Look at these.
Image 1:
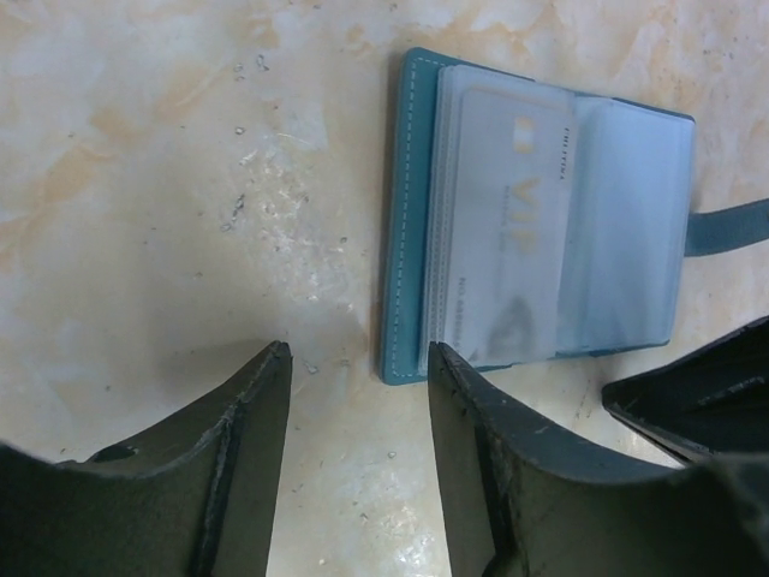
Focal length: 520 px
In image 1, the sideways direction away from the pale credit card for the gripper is left.
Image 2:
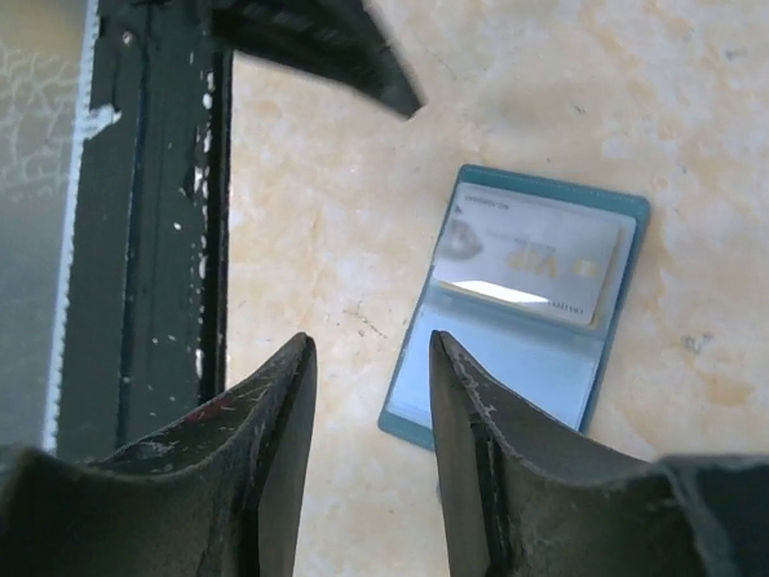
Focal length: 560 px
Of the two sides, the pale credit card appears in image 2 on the right.
